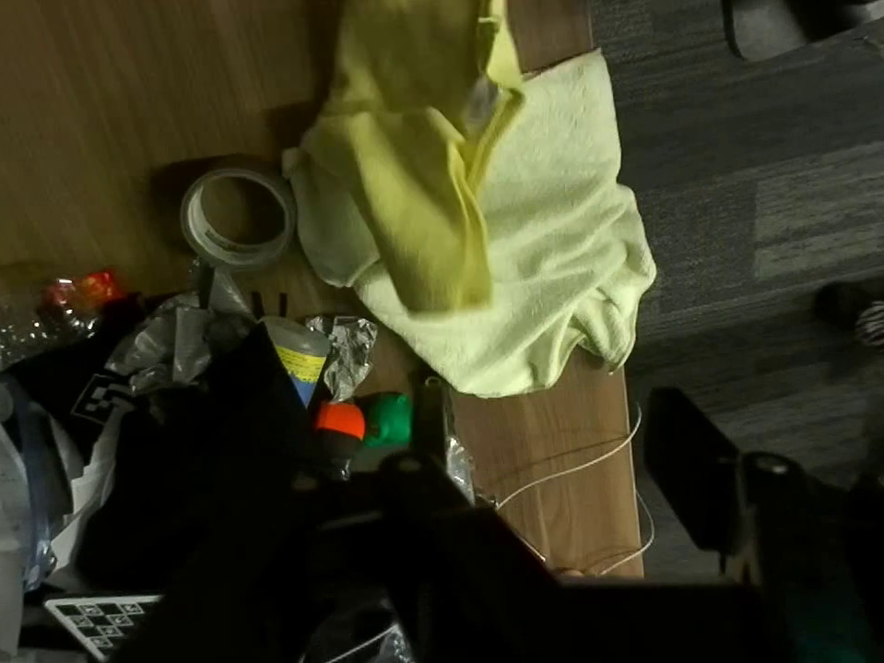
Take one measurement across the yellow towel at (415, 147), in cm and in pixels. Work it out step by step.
True size ≈ 14.3 cm
Edge pixels: (307, 131), (488, 159)
Size in pixels = √((488 - 307)² + (159 - 131)²) = 183 px
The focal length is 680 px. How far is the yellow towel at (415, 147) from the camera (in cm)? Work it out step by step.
Distance from the camera = focal length × true size / size in pixels = 680 × 14.3 / 183 = 53.1 cm
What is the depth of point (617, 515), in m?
0.801
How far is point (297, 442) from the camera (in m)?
0.588
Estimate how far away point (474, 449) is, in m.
0.736
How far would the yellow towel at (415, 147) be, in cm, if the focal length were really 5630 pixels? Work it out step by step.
Distance from the camera = focal length × true size / size in pixels = 5630 × 14.3 / 183 = 439.9 cm
